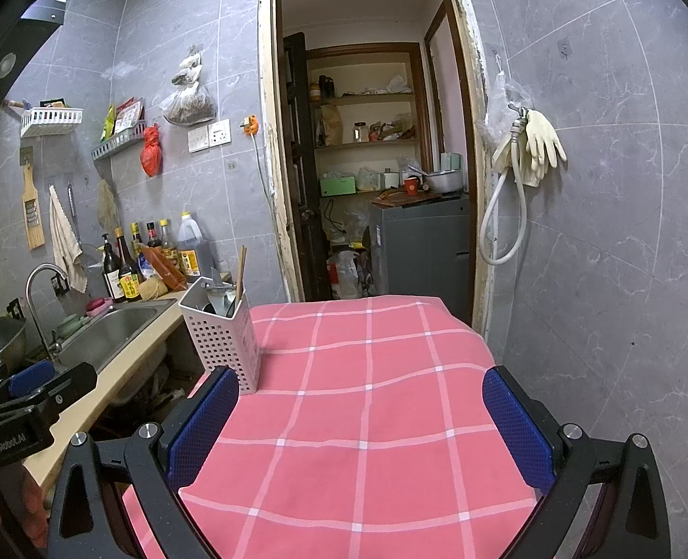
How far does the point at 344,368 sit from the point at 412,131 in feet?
6.81

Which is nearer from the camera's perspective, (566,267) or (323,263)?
(566,267)

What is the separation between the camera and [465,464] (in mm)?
242

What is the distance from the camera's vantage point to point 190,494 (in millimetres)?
221

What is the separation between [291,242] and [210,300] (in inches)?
23.76

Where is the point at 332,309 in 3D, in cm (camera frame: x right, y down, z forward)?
(-2.6, 6.4, 62.4)

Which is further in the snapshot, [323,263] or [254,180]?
[323,263]

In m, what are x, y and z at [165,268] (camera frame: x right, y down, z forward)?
(-0.589, -0.040, 0.821)

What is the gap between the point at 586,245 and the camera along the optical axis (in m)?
0.53

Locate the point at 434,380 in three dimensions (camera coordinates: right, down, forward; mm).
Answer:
(122, 136, 359)

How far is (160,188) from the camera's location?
913mm

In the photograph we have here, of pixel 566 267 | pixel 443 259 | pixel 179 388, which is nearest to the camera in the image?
pixel 566 267

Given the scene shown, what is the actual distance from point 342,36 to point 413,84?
2.234 ft

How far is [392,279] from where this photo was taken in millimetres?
1381

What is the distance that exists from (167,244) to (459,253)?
1.31 metres

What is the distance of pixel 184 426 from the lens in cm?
7.0

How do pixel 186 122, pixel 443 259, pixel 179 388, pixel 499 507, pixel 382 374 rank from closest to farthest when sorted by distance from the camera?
pixel 499 507 < pixel 382 374 < pixel 186 122 < pixel 179 388 < pixel 443 259

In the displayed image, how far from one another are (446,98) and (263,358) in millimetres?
1820

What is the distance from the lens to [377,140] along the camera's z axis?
200.9 cm

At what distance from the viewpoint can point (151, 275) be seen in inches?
34.21

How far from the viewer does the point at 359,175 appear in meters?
2.12

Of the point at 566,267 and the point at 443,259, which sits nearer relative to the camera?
the point at 566,267

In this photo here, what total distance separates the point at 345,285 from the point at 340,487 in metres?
1.72
